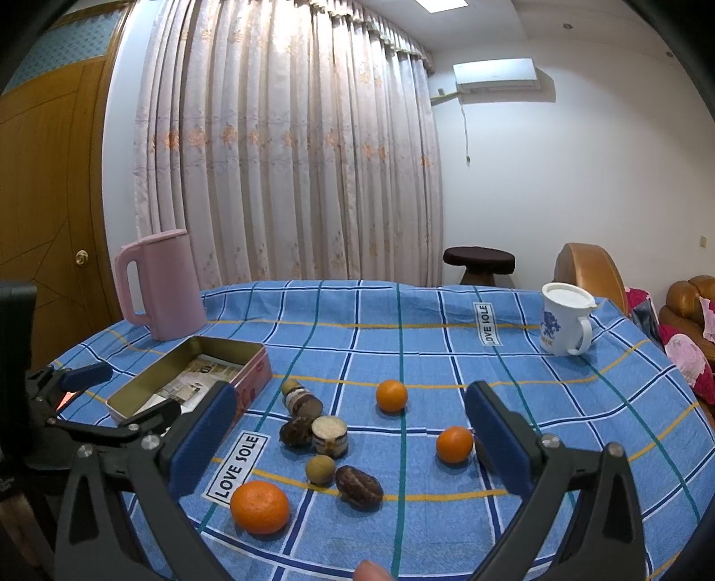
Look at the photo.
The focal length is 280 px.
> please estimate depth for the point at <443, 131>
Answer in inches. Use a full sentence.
In this image, the depth of the point at <443, 131> is roughly 85 in.
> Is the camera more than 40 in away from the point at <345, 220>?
Yes
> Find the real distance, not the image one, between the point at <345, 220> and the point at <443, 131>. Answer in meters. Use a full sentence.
The actual distance between the point at <345, 220> and the point at <443, 131> is close to 1.61 m.
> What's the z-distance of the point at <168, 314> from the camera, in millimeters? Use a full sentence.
The distance from the camera to the point at <168, 314> is 464 mm.
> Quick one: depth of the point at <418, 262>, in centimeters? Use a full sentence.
The estimated depth of the point at <418, 262> from the camera is 231 cm.
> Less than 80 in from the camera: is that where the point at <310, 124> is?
Yes
